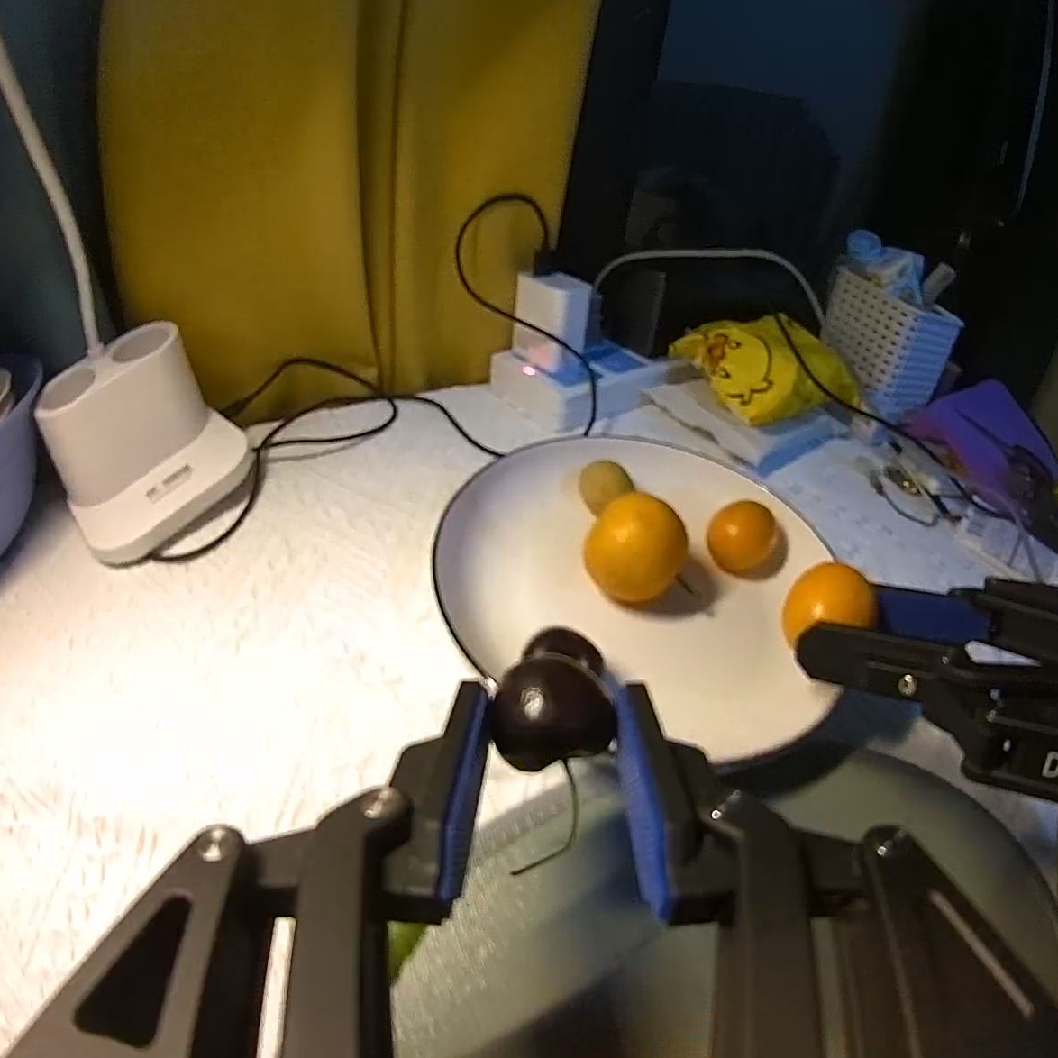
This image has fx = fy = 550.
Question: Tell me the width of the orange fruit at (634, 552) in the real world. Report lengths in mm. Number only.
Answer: 38

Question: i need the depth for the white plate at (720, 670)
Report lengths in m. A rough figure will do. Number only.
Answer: 0.21

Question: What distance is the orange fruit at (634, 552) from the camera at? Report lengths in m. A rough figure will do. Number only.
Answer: 0.20

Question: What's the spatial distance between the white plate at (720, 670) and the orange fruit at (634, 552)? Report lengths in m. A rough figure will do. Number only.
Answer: 0.06

